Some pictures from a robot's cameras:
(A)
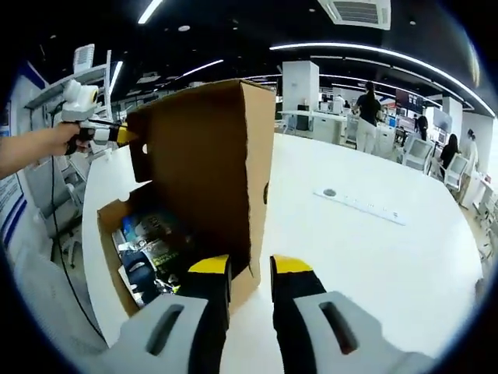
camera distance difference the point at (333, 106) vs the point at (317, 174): 381.1 centimeters
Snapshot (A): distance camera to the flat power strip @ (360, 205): 36.4 centimeters
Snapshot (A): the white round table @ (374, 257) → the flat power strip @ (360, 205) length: 17.6 centimeters
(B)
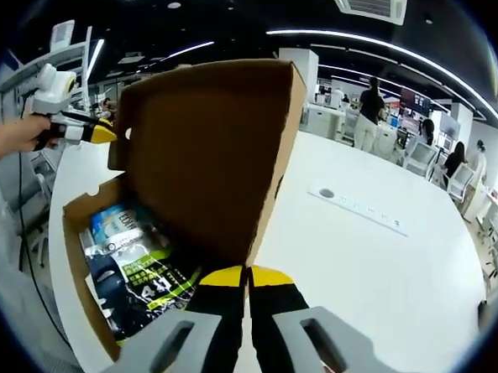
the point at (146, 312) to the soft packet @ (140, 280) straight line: 4.0 centimeters
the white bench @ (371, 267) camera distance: 22.9 centimeters
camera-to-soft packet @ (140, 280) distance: 13.9 centimeters
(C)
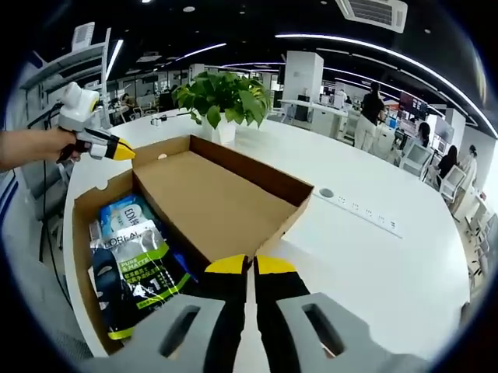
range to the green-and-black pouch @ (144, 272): 13.7 centimeters
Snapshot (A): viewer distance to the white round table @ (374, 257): 22.1 centimeters
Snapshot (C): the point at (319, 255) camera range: 24.2 centimeters
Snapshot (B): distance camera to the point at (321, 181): 47.4 centimeters
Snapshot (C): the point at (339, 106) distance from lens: 418.2 centimeters
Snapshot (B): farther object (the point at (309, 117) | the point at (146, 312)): The point at (309, 117)
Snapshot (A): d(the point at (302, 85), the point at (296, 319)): 582.1 centimeters
